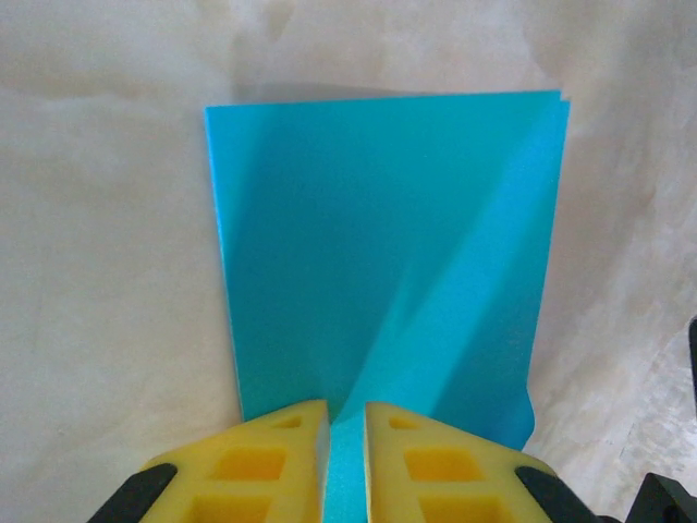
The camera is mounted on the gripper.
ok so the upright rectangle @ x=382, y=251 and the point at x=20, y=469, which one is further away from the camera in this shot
the upright rectangle @ x=382, y=251
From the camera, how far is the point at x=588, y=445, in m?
about 0.201 metres
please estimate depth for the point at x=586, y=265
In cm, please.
about 14.7 centimetres
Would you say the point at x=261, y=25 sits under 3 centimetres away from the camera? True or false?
false
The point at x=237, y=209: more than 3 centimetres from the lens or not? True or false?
true
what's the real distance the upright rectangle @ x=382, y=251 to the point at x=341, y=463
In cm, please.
about 5.2 centimetres
